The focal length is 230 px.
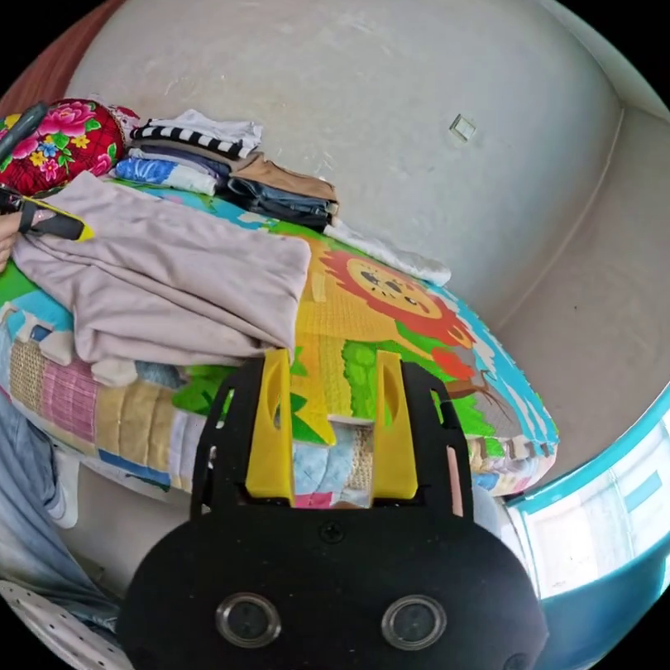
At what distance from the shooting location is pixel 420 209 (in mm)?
1118

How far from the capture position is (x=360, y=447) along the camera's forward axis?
0.216 m

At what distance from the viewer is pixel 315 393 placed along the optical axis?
227mm

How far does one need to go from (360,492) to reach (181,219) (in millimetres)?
509

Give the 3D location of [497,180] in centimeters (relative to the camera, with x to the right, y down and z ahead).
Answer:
(96.0, -93.7, 102.0)

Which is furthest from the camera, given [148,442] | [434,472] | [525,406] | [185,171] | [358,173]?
[358,173]

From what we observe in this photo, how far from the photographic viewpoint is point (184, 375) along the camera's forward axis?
0.181 m

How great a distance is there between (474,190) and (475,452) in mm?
1410

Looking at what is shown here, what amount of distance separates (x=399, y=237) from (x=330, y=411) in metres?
1.221

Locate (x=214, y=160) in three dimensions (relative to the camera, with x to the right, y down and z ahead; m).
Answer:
(-0.405, -0.607, 0.612)

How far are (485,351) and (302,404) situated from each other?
1.804 feet

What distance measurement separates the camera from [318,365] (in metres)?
0.260

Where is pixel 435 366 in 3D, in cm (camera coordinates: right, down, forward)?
(16.6, 4.9, 36.2)

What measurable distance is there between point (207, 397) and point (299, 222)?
72.6cm

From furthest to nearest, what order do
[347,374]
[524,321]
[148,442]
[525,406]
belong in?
[524,321]
[525,406]
[347,374]
[148,442]

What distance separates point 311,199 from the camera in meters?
0.704

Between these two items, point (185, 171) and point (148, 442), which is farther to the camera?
point (185, 171)

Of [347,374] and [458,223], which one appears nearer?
[347,374]

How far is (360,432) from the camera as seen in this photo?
0.223 m

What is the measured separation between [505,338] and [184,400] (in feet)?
7.078

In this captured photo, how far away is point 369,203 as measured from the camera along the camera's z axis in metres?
1.081

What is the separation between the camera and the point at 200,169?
622mm

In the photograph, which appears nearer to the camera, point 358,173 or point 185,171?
point 185,171
